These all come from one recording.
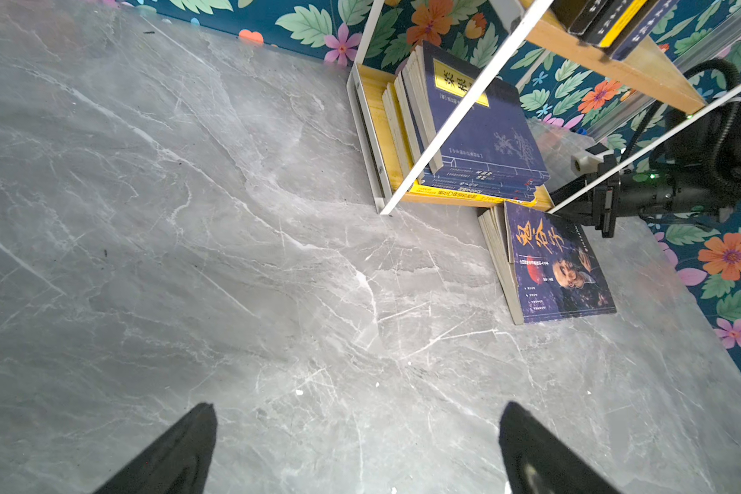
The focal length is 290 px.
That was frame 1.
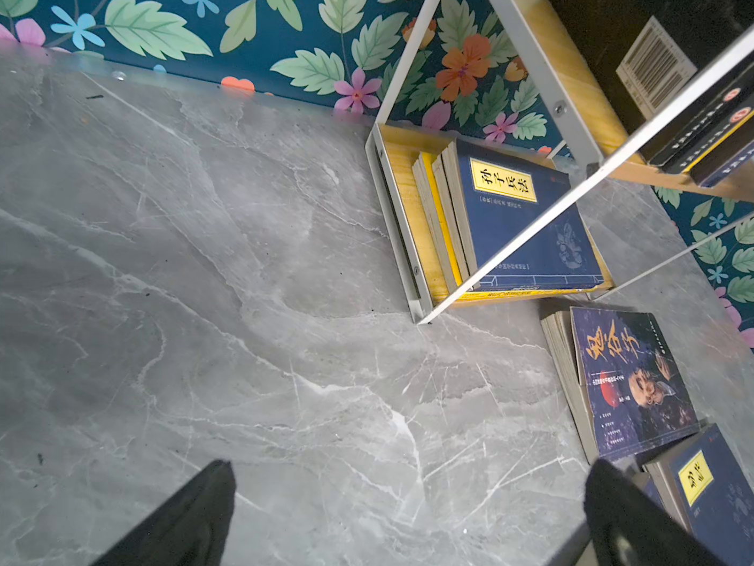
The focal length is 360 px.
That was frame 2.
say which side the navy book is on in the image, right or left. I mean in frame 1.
right
